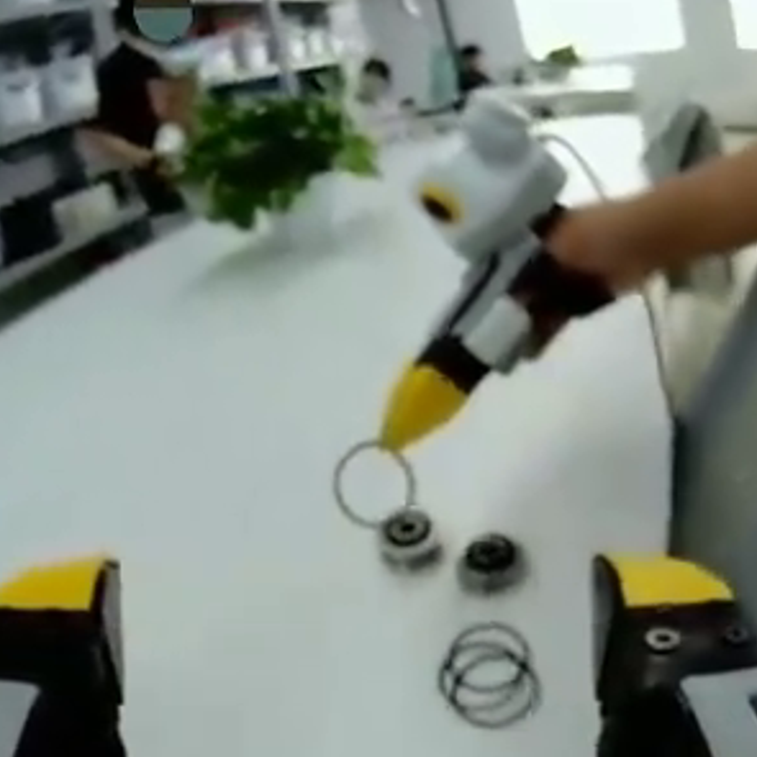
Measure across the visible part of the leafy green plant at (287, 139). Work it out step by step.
Real span ≈ 29.5 cm
Endpoints: (186, 182), (345, 115)
Span in pixels = √((345 − 186)² + (182 − 115)²) = 173 px
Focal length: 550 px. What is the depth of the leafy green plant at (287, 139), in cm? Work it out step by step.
Depth = focal length × real span ÷ span in pixels = 550 × 29.5 ÷ 173 = 93.8 cm
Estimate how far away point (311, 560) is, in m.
0.338
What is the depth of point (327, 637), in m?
0.277
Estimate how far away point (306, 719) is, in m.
0.228
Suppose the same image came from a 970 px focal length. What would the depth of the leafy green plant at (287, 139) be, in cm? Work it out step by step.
Depth = focal length × real span ÷ span in pixels = 970 × 29.5 ÷ 173 = 165.4 cm
